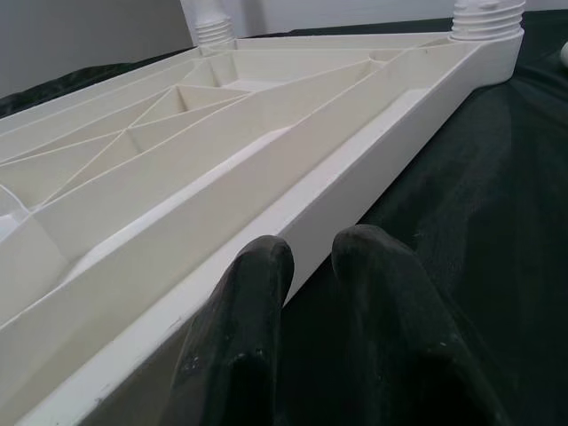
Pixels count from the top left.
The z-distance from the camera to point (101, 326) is 11 centimeters.
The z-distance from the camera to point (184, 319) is 10 centimeters.
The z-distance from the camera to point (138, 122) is 26 centimeters.
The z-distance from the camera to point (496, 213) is 15 centimeters.
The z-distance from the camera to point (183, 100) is 30 centimeters.
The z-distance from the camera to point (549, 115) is 21 centimeters.
